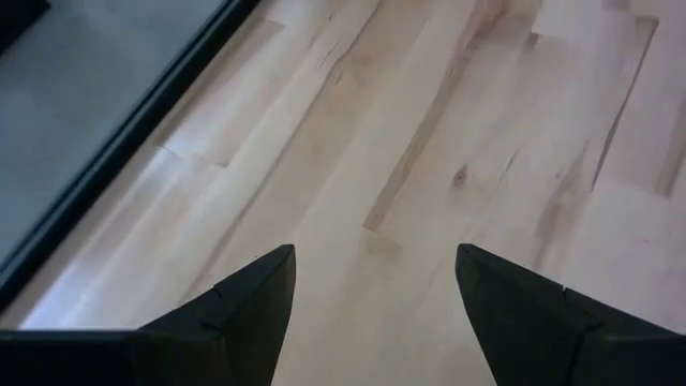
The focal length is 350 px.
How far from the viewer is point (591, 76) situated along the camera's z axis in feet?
0.896

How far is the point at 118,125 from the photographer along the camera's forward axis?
321 mm

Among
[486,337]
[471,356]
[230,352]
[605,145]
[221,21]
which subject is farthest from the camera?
[221,21]

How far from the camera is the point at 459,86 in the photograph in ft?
0.957

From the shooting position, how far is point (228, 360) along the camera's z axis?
0.061 meters

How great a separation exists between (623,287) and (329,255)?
190mm

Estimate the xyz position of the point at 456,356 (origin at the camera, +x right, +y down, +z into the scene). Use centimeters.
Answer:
(6.9, 10.0, 21.5)

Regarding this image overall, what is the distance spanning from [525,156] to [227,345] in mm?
257

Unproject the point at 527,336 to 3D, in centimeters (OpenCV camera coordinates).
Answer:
(3.7, 2.9, 7.1)

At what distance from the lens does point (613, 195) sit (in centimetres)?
23.5

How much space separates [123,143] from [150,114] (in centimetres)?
3.6

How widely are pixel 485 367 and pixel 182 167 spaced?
28.4cm

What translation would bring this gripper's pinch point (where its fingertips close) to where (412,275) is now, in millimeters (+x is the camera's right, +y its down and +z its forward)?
(35, 35, 130)

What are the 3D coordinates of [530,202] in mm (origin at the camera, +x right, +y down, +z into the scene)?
(130, 4, 244)

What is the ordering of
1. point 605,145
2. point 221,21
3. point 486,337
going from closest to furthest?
point 486,337, point 605,145, point 221,21

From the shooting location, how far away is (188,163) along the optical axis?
311mm

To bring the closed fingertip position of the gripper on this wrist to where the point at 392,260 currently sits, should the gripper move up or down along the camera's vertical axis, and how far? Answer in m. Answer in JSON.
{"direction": "down", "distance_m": 0.026}

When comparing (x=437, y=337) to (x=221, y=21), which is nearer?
(x=437, y=337)

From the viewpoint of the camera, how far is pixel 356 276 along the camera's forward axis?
0.807 feet

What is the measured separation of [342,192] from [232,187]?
0.314ft

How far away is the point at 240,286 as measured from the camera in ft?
0.245

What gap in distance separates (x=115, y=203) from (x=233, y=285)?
0.296 metres

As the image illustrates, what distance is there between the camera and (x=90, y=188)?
307 mm

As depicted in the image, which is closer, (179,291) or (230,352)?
(230,352)

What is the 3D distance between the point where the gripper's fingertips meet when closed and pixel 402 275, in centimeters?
13.9

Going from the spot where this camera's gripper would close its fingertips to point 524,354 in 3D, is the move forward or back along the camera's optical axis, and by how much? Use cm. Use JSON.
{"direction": "back", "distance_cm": 3.7}

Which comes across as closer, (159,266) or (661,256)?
(661,256)
